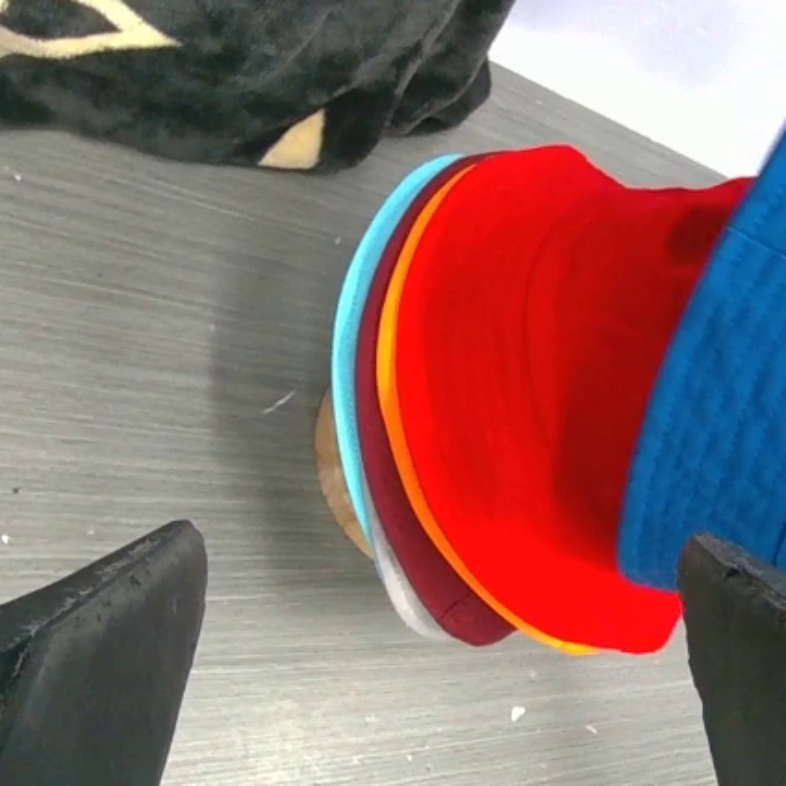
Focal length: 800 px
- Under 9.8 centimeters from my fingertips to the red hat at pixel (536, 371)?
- No.
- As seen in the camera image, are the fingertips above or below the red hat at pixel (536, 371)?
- Below.
